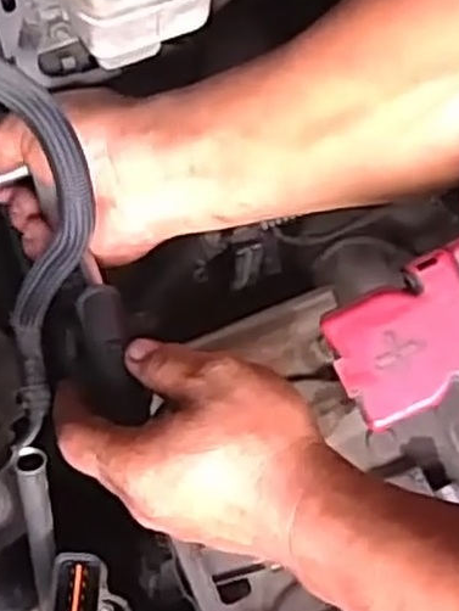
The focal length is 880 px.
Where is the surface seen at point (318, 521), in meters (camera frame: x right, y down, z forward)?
(0.034, 0.084, 0.337)

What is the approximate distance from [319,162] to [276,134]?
0.91 inches

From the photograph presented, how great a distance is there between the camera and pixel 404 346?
0.326 m

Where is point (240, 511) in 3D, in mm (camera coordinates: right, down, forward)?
(4, 85, 358)

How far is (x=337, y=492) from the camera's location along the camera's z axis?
342 millimetres

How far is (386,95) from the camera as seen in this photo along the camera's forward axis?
358 millimetres

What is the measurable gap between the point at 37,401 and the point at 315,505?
0.206 meters

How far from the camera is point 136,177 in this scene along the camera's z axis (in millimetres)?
431

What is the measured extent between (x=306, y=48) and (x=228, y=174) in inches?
2.61

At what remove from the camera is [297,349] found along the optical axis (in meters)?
0.537

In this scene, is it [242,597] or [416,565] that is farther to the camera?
[242,597]

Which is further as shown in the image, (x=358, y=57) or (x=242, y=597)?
(x=242, y=597)

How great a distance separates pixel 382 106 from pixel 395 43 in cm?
2.4

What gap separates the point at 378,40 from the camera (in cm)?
35.7

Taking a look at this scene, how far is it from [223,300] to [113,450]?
0.599ft

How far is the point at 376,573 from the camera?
12.71 inches

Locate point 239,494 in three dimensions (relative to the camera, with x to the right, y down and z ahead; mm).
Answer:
(4, 78, 357)

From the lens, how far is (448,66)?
0.341 meters

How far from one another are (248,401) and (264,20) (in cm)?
27.8

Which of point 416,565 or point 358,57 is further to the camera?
point 358,57

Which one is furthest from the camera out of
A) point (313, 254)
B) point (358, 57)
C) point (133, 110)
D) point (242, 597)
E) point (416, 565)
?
point (313, 254)

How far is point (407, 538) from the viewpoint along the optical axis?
12.76 inches

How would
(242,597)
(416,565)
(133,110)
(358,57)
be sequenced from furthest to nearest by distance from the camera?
1. (242,597)
2. (133,110)
3. (358,57)
4. (416,565)
